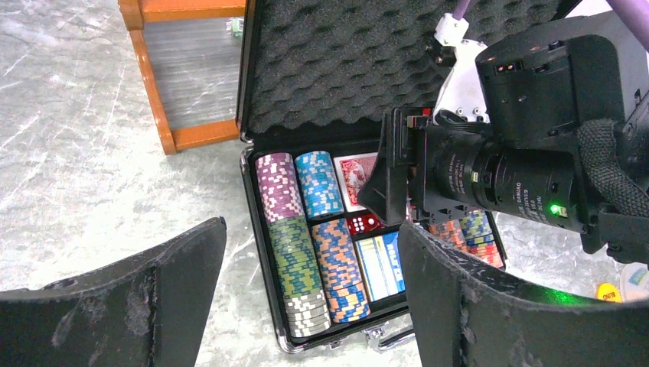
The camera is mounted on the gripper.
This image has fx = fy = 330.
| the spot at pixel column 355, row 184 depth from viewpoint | 38 centimetres. |
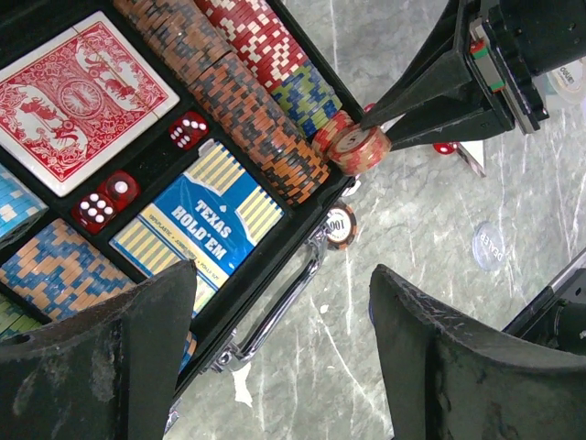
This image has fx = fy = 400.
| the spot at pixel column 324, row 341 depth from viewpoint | 31 centimetres. |
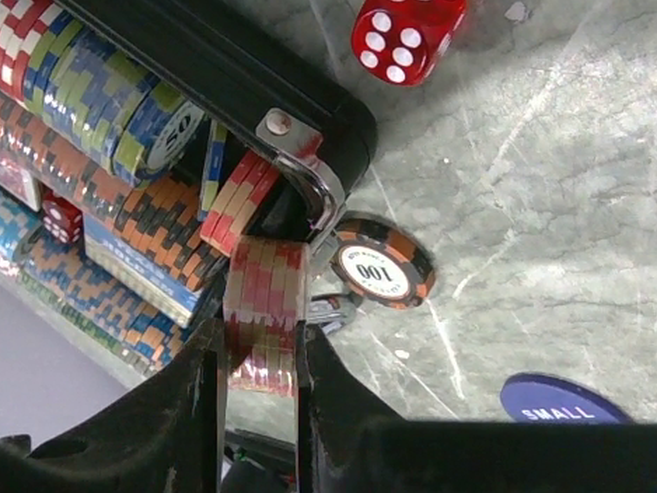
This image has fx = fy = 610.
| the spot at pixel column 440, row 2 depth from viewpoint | 12 centimetres. |
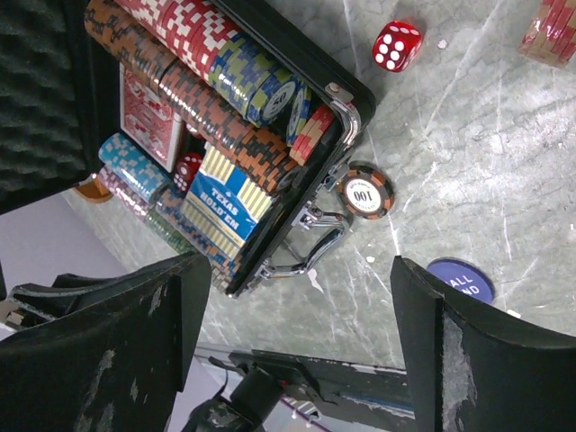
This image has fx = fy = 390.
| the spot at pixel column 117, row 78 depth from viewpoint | 33 centimetres. |
